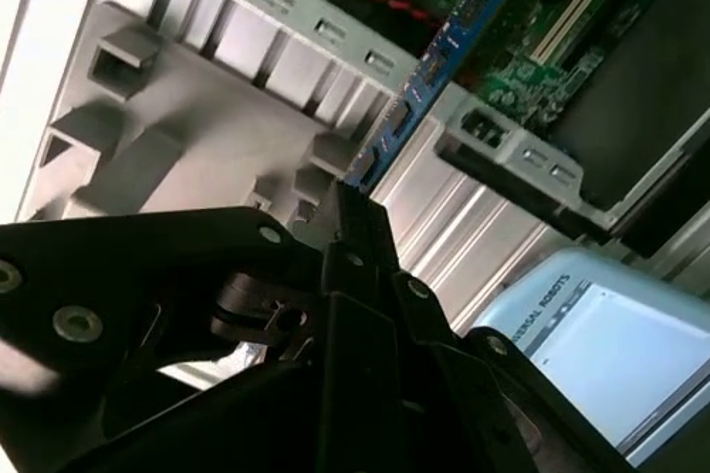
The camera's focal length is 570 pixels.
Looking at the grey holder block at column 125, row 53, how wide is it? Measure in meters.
About 0.039 m.

